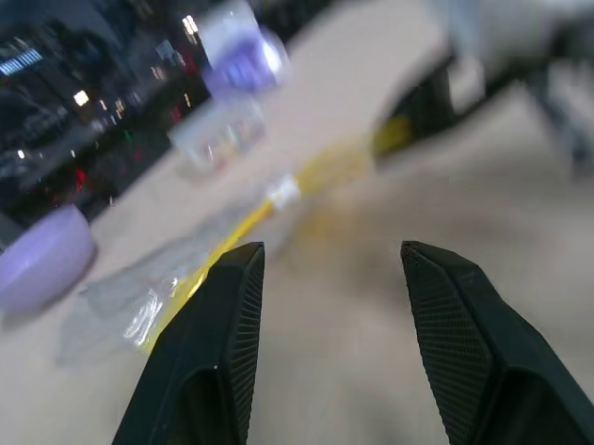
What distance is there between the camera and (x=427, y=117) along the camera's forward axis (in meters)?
0.176

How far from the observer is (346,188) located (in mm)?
258

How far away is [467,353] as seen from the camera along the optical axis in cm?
6.6

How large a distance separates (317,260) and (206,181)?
0.762 ft

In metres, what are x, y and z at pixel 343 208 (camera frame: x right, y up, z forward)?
(0.030, 0.009, 0.245)

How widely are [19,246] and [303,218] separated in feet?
1.284

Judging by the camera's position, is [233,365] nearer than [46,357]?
Yes

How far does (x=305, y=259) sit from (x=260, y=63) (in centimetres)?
34.7

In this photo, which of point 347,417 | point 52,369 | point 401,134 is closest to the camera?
point 347,417

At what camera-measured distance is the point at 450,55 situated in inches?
6.38

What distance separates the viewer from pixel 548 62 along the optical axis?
0.426ft

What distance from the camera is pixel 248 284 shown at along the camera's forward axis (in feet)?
0.249

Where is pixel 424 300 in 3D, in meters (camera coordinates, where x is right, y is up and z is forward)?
(0.030, -0.018, 0.087)

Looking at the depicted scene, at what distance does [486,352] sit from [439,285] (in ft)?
0.063

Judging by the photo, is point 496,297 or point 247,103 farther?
point 247,103

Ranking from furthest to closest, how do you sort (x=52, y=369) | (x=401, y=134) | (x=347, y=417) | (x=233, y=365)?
(x=52, y=369)
(x=401, y=134)
(x=347, y=417)
(x=233, y=365)

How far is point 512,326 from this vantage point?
63 mm

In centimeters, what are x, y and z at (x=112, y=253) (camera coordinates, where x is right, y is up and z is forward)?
(-19.5, -3.3, 39.0)

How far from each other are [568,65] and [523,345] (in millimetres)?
117

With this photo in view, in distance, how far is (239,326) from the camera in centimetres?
6.5

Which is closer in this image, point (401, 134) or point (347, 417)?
point (347, 417)

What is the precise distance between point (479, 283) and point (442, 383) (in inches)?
0.88

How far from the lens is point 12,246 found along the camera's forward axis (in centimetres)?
45.2
